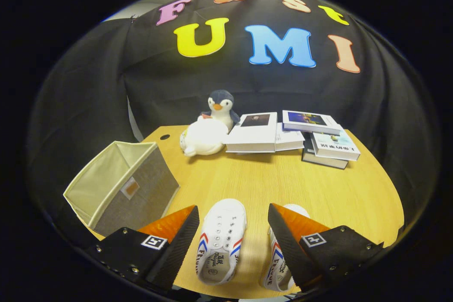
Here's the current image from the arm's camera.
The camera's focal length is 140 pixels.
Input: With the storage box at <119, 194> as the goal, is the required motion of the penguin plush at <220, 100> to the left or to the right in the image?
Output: left
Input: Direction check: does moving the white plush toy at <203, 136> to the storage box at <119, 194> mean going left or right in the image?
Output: left
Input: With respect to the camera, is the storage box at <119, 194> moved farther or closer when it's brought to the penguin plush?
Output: farther
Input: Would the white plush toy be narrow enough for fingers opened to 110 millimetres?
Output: No.
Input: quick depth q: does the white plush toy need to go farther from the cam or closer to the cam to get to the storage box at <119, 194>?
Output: closer
